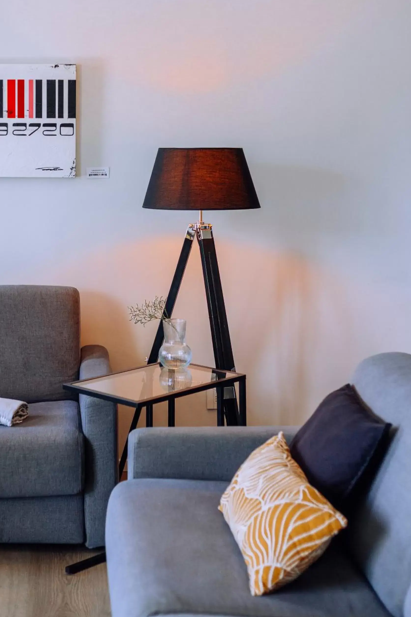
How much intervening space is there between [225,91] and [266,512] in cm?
206

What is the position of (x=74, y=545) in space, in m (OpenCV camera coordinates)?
(-0.47, 0.85, 2.54)

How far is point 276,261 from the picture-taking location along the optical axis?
319 centimetres

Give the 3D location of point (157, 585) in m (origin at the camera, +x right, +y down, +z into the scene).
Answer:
(-0.10, 0.58, 1.48)

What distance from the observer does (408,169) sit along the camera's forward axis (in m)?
3.16

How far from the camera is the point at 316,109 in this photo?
310 cm

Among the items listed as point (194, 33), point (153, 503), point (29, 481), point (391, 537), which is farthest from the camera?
point (194, 33)

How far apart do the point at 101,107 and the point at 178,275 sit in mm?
835

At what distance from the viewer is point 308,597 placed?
1483 mm

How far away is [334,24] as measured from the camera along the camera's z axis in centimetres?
306

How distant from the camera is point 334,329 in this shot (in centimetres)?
324

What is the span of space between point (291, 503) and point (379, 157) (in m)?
2.04

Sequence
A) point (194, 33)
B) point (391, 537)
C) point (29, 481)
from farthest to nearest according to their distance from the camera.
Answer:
point (194, 33), point (29, 481), point (391, 537)

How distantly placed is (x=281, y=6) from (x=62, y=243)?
1423 mm

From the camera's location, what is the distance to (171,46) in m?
3.03

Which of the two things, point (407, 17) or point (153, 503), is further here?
point (407, 17)

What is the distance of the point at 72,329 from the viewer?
2.91m

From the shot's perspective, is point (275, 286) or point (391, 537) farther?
point (275, 286)

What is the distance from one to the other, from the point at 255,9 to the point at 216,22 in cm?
18

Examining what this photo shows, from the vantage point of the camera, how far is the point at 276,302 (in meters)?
3.21

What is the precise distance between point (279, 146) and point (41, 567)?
6.46ft

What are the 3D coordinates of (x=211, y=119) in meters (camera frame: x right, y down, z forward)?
(0.03, -0.84, 3.08)

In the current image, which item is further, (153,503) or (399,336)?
(399,336)
